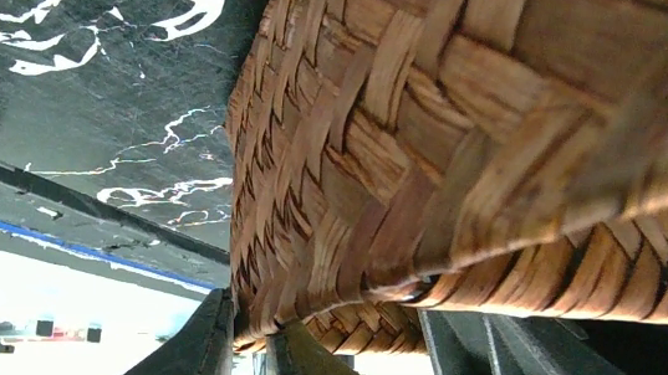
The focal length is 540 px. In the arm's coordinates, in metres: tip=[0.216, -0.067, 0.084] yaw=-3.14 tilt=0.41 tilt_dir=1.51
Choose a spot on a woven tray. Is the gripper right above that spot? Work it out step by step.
Woven tray: pixel (508, 123)
Where the gripper would land: (254, 82)
Error right in the image ≈ 0.032 m
Error up in the image ≈ 0.090 m, after correcting for the viewing angle (in raw pixels, the point is below the landing spot)
Image right, in the arm's axes = (cos(yaw), sin(yaw)) = (cos(-3.14), sin(-3.14)) = (-1.000, -0.002)
Image up, in the arm's axes = (-sin(yaw), cos(yaw)) = (0.002, -1.000)
Move = error right × image right + error up × image up = 0.032 × (-1.000, -0.002) + 0.090 × (0.002, -1.000) = (-0.032, -0.090) m
Target = tip + move = (0.216, -0.067) + (-0.032, -0.090) = (0.184, -0.157) m
Distance to move = √((-0.032)² + (-0.090)²) = 0.096 m
Lined up (within 0.02 m)? 0.096 ≥ 0.02, so no
